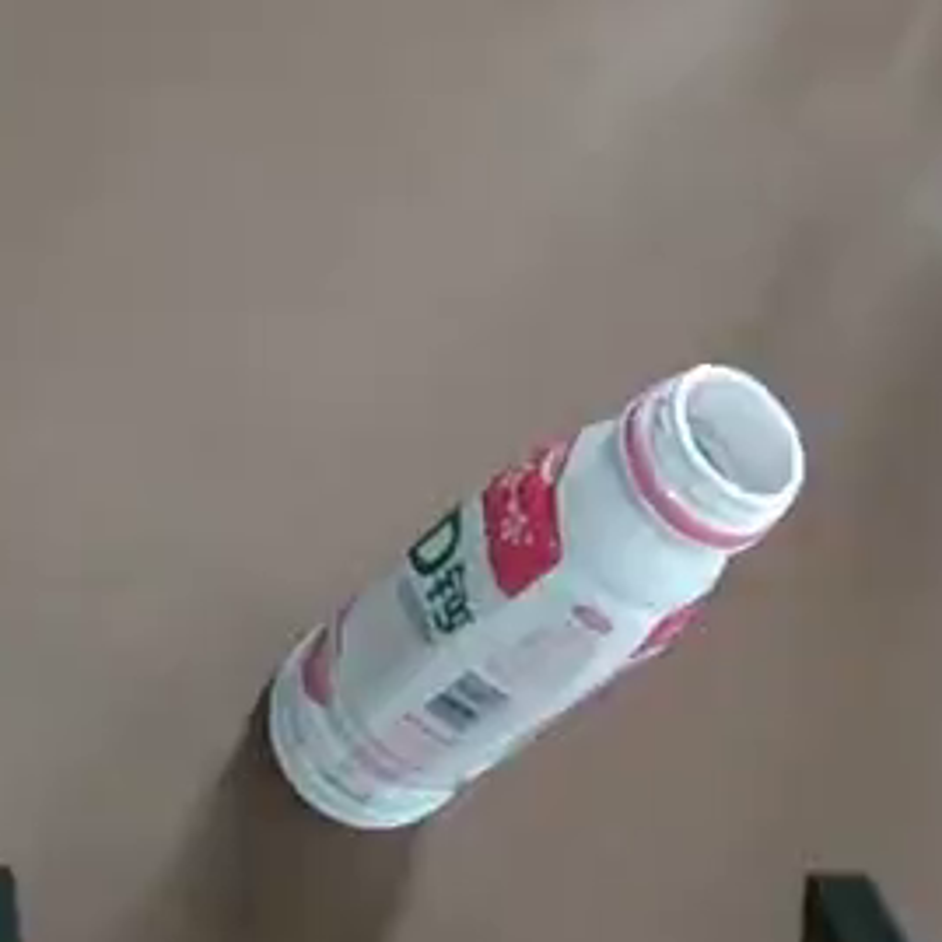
> How wide does the bottle at column 569, row 572 measure? A rough figure will do. Spell it out.
Six centimetres
> Compute the depth of the bottle at column 569, row 572 in camera coordinates. A rough figure will do. Spell it out.
Thirty-one centimetres
